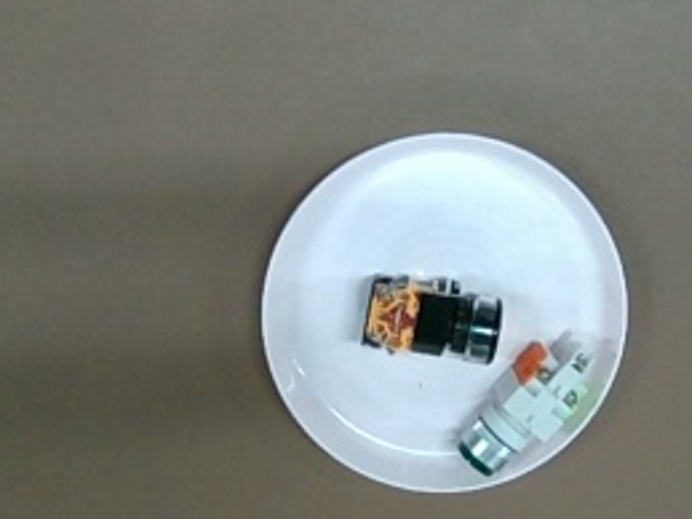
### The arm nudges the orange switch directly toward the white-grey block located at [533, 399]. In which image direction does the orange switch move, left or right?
right

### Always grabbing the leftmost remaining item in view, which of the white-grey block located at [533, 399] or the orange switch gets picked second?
the white-grey block

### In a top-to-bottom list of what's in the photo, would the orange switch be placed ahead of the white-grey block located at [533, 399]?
yes

